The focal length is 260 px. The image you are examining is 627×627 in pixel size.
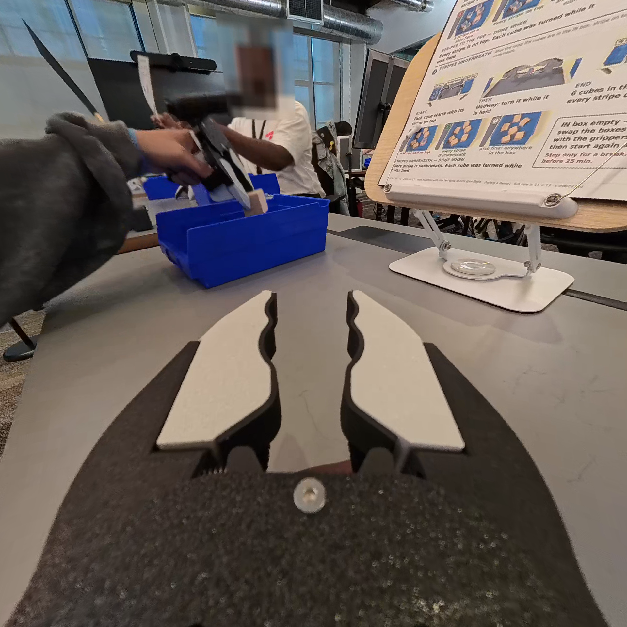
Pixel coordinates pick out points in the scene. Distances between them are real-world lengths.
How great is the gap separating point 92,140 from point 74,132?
0.81 inches

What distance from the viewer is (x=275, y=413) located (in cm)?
7.5

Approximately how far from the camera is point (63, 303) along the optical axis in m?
0.429

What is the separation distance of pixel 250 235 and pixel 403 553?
1.470 ft

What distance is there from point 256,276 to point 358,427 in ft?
1.419

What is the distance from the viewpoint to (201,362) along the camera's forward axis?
0.275 ft

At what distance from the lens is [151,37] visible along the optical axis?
3.691m

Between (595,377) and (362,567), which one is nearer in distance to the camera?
(362,567)

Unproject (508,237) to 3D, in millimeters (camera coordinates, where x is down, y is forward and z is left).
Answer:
(-534, 1842, -1366)

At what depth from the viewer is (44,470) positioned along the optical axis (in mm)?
189

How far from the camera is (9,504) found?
17.1cm

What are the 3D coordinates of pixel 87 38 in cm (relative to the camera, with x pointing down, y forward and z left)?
(-357.4, 341.7, 293.3)

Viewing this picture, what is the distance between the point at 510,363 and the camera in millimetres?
250

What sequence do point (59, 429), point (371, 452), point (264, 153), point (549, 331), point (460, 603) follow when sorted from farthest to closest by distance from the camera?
point (264, 153)
point (549, 331)
point (59, 429)
point (371, 452)
point (460, 603)

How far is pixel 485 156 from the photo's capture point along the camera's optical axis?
297 millimetres

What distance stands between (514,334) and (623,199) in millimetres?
141

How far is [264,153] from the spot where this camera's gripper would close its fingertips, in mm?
975

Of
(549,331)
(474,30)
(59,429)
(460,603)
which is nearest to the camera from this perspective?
(460,603)

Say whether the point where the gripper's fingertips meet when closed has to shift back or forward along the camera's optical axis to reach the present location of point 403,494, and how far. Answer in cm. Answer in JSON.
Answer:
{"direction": "back", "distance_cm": 9.4}

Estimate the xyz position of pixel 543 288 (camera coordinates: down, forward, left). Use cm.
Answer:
(-3.4, 36.0, -31.5)

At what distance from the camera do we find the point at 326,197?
147.3cm

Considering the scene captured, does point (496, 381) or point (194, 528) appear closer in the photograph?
point (194, 528)

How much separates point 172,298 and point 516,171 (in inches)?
18.64

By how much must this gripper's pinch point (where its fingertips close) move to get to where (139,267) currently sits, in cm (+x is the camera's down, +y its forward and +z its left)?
(-8.9, 41.7, 37.1)

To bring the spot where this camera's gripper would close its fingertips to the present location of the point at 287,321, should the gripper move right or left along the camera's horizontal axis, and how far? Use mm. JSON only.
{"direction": "left", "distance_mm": 33}

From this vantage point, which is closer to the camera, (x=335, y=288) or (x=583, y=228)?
(x=583, y=228)

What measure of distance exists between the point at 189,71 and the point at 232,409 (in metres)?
4.478
